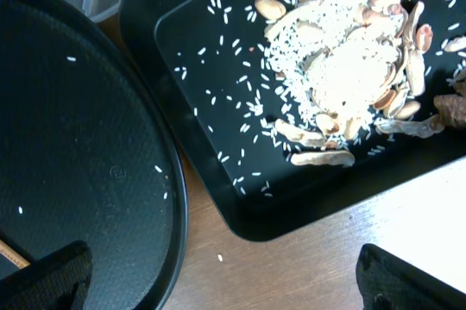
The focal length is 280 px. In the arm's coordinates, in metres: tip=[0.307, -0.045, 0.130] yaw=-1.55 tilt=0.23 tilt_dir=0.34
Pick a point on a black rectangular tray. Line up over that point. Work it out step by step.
Black rectangular tray: at (314, 190)
Spot straight below the gripper: (236, 163)
Offset right in the picture ≈ 0.063 m
Offset up in the picture ≈ -0.020 m
Picture right, in the arm's axes = (cos(yaw), sin(yaw)) = (cos(-1.55), sin(-1.55)) = (0.021, -1.000)
Picture up, in the arm's axes = (-sin(yaw), cos(yaw)) = (1.000, 0.021)
Move = offset right · picture right + offset up · picture up = 0.063 · (0.021, -1.000) + (-0.020) · (1.000, 0.021) = (-0.019, -0.063) m
Goal = tip + move = (0.307, -0.045) + (-0.019, -0.063) = (0.288, -0.108) m
Distance to move = √((-0.019)² + (-0.063)²) = 0.066 m
Already lined up (within 0.02 m)? 0.066 ≥ 0.02, so no
